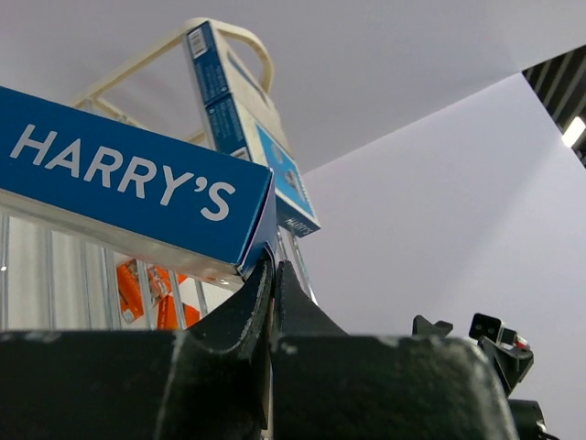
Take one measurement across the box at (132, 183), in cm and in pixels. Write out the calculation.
Real size ~ 4.5 cm
Endpoints: (112, 249), (148, 132)
Size in pixels = sqrt((148 - 112)**2 + (249 - 132)**2) = 122 px
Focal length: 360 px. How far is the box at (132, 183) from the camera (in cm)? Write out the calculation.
Distance = focal length * real size / size in pixels = 360 * 4.5 / 122 = 13.3 cm
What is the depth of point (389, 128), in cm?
99.7
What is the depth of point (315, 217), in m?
0.493
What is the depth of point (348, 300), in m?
0.957
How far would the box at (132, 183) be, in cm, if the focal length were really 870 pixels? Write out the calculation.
Distance = focal length * real size / size in pixels = 870 * 4.5 / 122 = 32.1 cm
